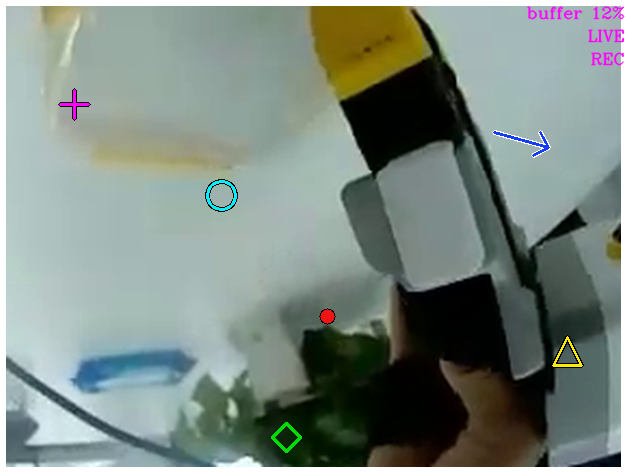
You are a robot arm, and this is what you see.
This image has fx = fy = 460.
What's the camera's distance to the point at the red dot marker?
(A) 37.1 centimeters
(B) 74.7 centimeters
(B) 74.7 centimeters
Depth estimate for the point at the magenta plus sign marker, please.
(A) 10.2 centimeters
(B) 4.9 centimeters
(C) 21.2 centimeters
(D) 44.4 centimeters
(C) 21.2 centimeters
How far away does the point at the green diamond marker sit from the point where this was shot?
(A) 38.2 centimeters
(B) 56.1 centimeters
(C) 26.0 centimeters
(B) 56.1 centimeters
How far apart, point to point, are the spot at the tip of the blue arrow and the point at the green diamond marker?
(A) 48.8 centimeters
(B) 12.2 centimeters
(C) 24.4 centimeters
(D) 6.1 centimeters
(A) 48.8 centimeters
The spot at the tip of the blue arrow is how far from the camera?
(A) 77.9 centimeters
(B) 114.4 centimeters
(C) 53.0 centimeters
(C) 53.0 centimeters
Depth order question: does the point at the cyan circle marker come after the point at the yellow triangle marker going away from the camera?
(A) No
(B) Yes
(B) Yes
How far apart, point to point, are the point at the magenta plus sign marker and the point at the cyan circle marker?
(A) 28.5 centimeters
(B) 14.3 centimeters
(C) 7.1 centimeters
(B) 14.3 centimeters
